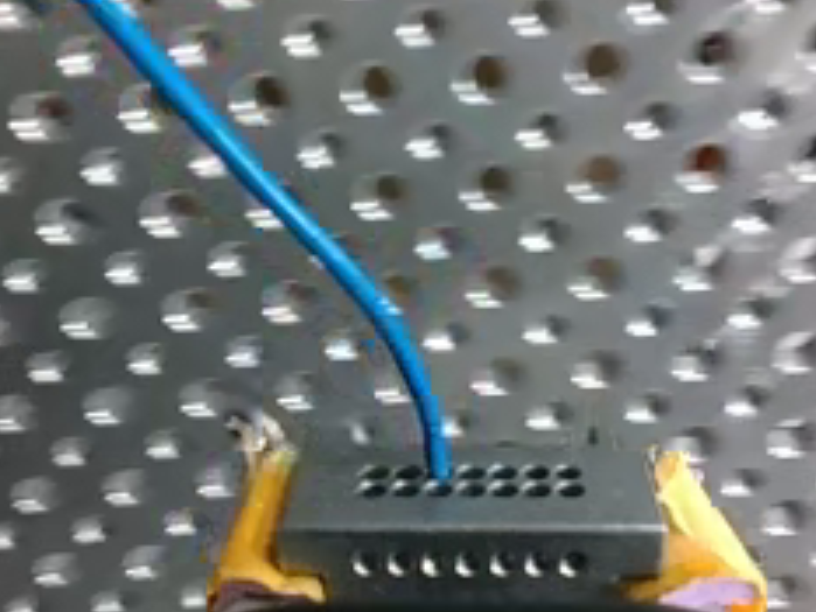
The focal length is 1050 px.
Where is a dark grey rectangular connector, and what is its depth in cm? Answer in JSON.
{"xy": [541, 529], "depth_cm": 11.2}
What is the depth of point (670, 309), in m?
0.208
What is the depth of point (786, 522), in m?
0.231
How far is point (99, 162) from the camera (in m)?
0.197
